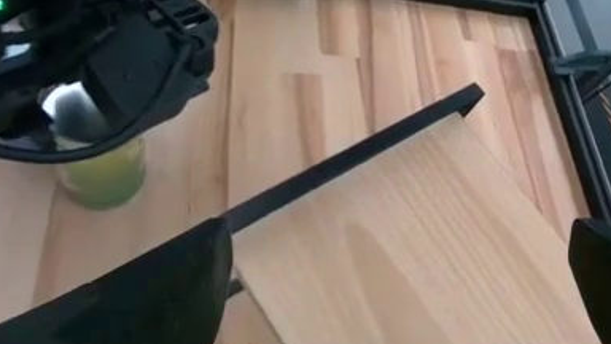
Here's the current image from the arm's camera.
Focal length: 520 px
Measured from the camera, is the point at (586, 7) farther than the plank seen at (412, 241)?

yes

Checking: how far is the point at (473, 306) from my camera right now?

Somewhere near 31.0 cm.

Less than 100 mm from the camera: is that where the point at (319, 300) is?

no

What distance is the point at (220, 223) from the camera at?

The depth is 10.6 cm.

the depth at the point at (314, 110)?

The depth is 53.0 cm.

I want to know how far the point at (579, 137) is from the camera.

Estimated at 56.9 cm.

